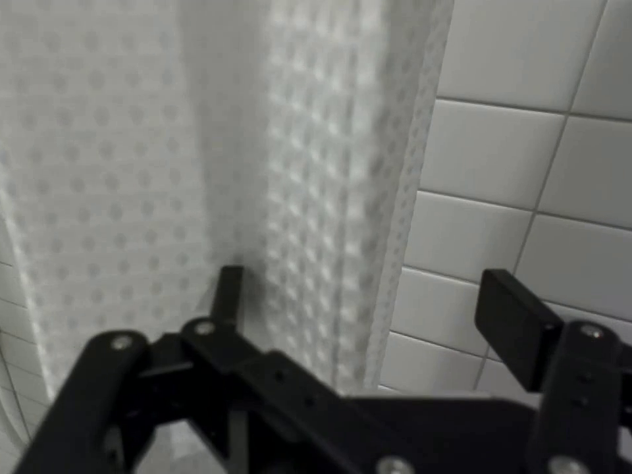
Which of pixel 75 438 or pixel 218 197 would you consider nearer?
pixel 75 438

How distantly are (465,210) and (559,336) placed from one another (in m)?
0.285

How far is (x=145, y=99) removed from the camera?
0.134m

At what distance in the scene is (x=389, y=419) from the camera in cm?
9.0

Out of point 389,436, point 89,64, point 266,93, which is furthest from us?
point 266,93

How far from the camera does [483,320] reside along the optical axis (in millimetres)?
165

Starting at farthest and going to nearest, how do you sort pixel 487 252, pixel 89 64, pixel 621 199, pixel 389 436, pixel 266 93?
1. pixel 487 252
2. pixel 621 199
3. pixel 266 93
4. pixel 89 64
5. pixel 389 436

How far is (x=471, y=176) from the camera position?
384mm

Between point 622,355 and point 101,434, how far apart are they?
0.116m

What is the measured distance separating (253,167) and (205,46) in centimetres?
4.0

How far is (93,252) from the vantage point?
14.4cm

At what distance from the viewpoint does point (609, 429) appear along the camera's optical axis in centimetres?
8.3

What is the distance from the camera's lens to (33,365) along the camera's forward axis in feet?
2.594

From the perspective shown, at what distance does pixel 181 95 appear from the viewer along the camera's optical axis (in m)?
0.138

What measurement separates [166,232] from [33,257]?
0.039 m

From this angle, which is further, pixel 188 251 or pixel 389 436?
pixel 188 251

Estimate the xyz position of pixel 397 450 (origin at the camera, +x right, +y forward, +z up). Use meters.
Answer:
(0.012, 0.073, -0.032)

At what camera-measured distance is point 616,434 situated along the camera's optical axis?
81 mm

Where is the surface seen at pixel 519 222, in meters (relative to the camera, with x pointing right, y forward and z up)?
(0.156, 0.388, 0.011)

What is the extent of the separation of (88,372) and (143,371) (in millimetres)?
12

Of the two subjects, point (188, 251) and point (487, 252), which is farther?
point (487, 252)

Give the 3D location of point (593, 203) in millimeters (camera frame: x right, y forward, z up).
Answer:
(198, 364, 24)
